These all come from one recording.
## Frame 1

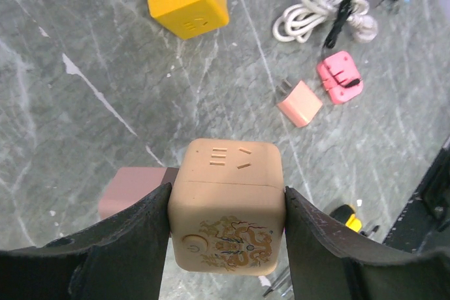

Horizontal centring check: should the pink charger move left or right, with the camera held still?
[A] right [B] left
B

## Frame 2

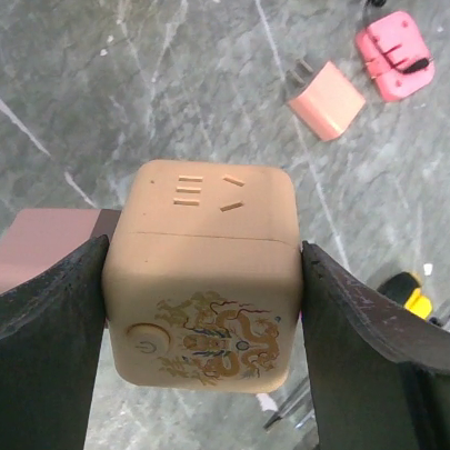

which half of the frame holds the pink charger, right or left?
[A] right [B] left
A

